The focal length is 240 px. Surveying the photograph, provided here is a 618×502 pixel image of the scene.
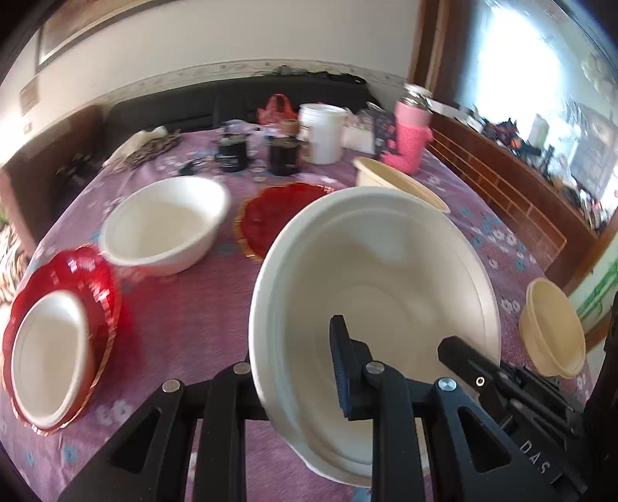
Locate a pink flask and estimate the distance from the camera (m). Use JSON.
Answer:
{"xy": [411, 131], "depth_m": 0.360}

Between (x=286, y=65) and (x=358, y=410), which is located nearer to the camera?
(x=358, y=410)

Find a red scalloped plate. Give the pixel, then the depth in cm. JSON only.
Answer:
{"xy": [278, 216], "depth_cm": 28.4}

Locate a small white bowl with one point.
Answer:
(46, 348)

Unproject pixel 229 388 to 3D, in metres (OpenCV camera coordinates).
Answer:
(-0.026, 0.042, 0.067)

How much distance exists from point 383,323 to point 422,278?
0.131 ft

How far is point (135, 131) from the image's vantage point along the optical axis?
39.35 inches

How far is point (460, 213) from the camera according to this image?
1.165ft

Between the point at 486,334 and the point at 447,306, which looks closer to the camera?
the point at 486,334

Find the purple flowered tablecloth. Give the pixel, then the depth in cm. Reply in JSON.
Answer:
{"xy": [185, 328], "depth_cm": 18.0}

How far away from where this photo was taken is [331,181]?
1.129 feet

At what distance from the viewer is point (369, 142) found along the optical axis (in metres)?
0.51

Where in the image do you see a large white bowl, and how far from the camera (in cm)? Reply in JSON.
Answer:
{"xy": [386, 270], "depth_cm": 14.5}

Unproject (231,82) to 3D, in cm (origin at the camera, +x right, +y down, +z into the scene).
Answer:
(-45.3, -105.2, 105.9)

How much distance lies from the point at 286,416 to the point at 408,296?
11.5 centimetres

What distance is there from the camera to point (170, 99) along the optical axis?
0.99 m

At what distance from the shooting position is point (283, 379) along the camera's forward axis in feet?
0.24

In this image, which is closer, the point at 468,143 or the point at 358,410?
the point at 358,410

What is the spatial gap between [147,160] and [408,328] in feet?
1.88

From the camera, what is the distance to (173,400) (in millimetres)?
58

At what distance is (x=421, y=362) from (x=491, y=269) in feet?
0.79

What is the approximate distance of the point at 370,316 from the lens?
0.471ft
